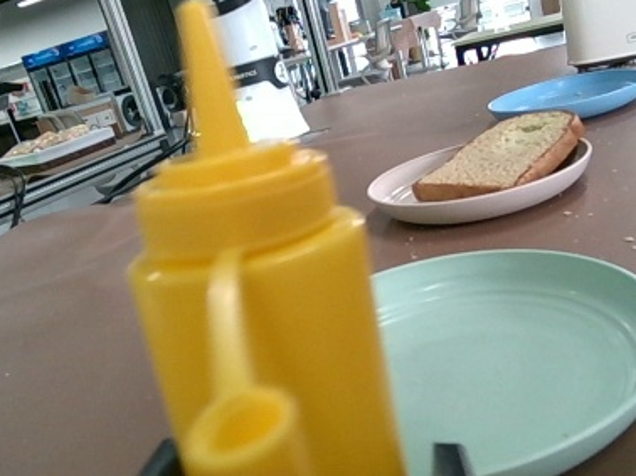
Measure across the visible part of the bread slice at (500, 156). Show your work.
Physical span ≈ 15.5 cm
Edges: (414, 185), (582, 129)
Span in pixels = √((582 - 414)² + (185 - 129)²) = 177 px
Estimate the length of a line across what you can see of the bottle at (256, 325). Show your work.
Physical span ≈ 4.2 cm
Edges: (149, 345), (372, 305)
Span in pixels = √((372 - 149)² + (345 - 305)²) = 227 px
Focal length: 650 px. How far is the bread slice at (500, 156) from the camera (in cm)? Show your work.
Distance from the camera = focal length × physical span / span in pixels = 650 × 15.5 / 177 = 56.9 cm
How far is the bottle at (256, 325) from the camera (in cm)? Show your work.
Distance from the camera = focal length × physical span / span in pixels = 650 × 4.2 / 227 = 12.0 cm
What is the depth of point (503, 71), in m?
1.341
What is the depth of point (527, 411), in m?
0.270
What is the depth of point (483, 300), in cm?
36.5
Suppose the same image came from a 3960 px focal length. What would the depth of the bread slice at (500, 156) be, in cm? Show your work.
Distance from the camera = focal length × physical span / span in pixels = 3960 × 15.5 / 177 = 346.8 cm
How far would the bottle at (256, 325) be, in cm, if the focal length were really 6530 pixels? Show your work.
Distance from the camera = focal length × physical span / span in pixels = 6530 × 4.2 / 227 = 120.8 cm
